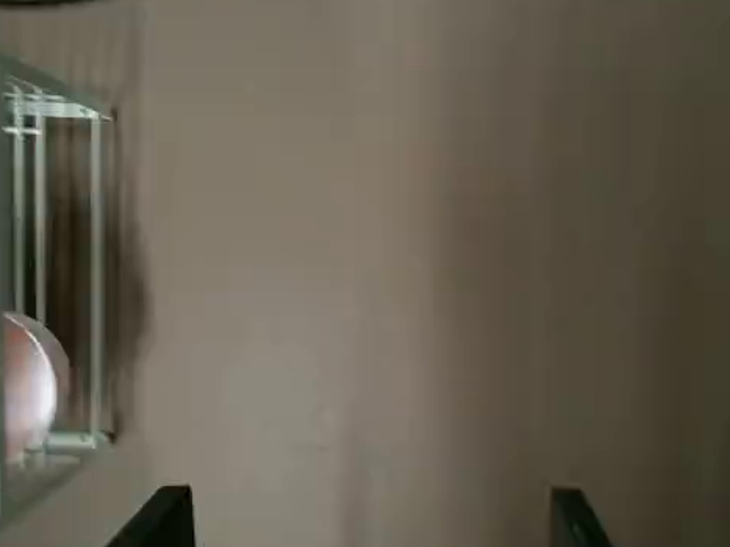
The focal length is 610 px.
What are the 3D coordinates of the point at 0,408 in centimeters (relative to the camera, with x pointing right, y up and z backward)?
(-24.5, -9.2, -42.0)

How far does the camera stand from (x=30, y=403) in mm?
445

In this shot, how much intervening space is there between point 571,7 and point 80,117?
0.447 meters

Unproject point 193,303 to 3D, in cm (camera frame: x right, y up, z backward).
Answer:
(-15.6, -2.8, -56.4)

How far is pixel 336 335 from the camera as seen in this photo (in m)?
0.557

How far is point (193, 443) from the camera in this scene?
569mm

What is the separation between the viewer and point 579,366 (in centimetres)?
54.4

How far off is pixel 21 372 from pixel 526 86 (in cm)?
46.4

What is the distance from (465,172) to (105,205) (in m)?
0.325

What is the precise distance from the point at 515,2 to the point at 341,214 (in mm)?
243

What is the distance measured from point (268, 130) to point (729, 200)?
0.422 m

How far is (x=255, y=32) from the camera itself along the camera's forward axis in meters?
0.551

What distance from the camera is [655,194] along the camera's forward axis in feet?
1.753

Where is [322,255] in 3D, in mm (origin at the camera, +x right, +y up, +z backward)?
(-37, 16, -555)

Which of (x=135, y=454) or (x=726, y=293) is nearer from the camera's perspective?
(x=726, y=293)

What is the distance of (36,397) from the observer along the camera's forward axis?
1.465ft

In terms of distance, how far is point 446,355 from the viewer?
0.552 m

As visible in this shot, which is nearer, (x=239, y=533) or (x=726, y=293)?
(x=726, y=293)

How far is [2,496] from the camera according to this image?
418 mm

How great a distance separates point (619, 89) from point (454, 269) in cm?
21.8
